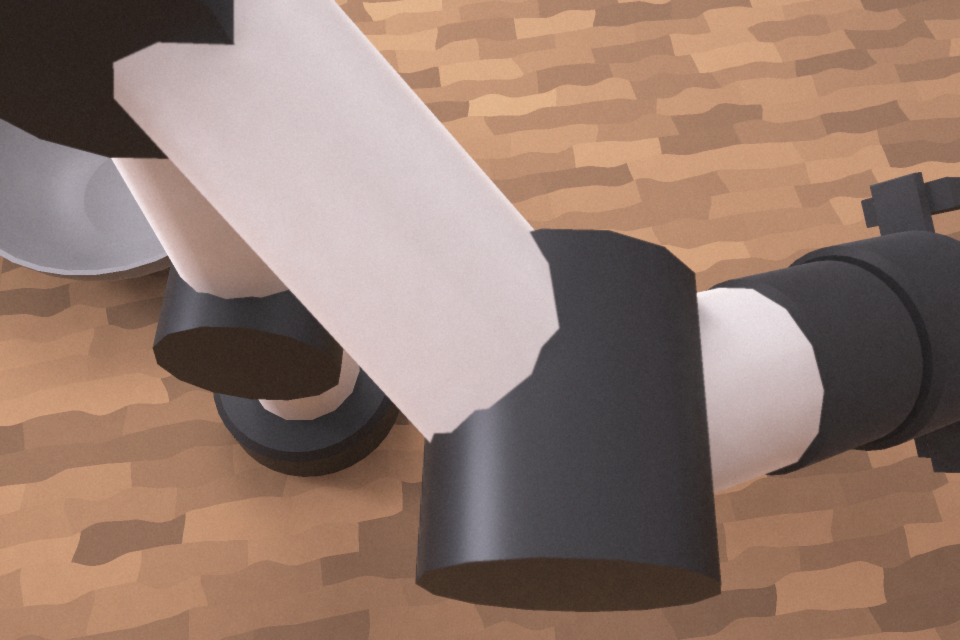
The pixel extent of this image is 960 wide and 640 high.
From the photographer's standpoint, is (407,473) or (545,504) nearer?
(545,504)

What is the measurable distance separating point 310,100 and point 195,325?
158mm

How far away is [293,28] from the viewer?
0.20m

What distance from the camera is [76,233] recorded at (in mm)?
546

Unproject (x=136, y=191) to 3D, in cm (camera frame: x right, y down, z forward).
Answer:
(-11.2, -4.2, 28.7)

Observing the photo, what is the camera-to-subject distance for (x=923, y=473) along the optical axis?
48.2cm

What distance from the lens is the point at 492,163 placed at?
576 mm

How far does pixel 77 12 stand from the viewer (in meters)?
0.19

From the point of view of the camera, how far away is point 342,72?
20.7 centimetres

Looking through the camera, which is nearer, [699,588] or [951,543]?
[699,588]

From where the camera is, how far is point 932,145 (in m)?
0.58

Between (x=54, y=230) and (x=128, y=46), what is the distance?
38.6cm

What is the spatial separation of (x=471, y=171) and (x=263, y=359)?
0.17 m

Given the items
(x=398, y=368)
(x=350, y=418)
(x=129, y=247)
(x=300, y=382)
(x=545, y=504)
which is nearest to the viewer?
(x=545, y=504)

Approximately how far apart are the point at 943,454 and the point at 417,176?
237 millimetres

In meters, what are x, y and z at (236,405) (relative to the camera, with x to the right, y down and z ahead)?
(-0.129, 0.045, 0.464)

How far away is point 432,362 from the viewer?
210 millimetres

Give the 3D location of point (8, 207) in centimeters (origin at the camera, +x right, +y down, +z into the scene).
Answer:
(-28.5, -6.8, 53.0)

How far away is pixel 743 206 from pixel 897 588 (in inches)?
9.50

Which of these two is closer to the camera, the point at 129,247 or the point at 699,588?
the point at 699,588

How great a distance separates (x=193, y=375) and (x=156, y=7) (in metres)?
0.21

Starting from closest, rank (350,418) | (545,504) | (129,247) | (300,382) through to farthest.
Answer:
1. (545,504)
2. (300,382)
3. (350,418)
4. (129,247)

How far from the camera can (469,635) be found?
0.45 meters
